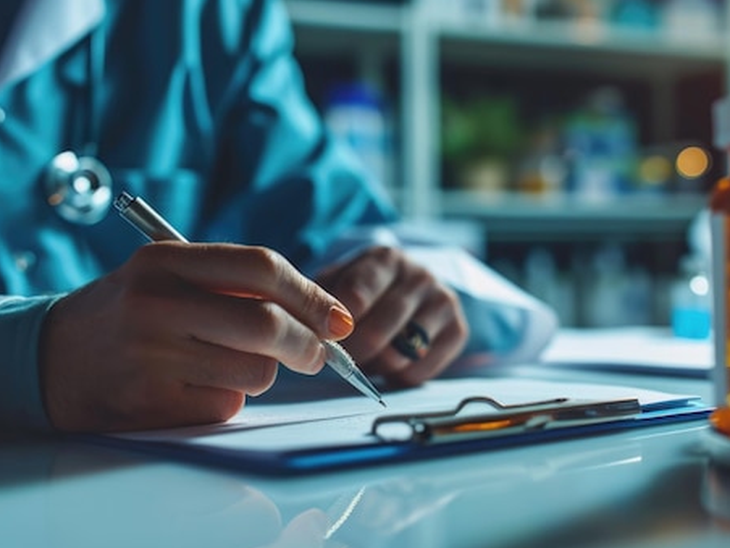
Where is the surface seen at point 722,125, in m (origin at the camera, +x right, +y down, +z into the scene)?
(0.16, -0.07, 0.46)

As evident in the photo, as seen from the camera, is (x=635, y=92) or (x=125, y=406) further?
(x=635, y=92)

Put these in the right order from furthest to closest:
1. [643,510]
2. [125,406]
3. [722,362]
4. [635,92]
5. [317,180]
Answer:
[635,92] > [317,180] > [125,406] > [722,362] > [643,510]

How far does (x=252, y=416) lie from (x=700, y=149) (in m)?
2.28

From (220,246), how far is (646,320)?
7.18 ft

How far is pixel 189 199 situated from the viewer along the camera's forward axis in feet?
3.66

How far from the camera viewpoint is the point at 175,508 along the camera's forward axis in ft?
1.33

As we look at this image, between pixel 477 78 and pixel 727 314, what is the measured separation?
2.27 metres

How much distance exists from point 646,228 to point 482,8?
83 cm

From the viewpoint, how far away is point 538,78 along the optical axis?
2722 millimetres

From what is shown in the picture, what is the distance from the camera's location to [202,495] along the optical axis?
0.43 m

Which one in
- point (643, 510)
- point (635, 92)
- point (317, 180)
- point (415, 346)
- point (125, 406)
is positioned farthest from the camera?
point (635, 92)

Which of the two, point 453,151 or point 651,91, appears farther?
point 651,91

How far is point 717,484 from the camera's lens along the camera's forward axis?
1.35ft

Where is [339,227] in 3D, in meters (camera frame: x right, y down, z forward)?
(-0.03, -0.05, 1.15)

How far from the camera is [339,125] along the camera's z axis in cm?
216

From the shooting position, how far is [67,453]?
541mm

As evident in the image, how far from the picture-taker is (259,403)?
26.8 inches

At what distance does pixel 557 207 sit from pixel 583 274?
0.26 metres

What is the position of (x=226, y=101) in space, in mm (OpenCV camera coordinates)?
(-160, -201, 1196)

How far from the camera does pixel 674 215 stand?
2.58 m

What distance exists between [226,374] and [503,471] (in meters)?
0.18

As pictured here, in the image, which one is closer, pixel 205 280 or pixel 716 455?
pixel 716 455
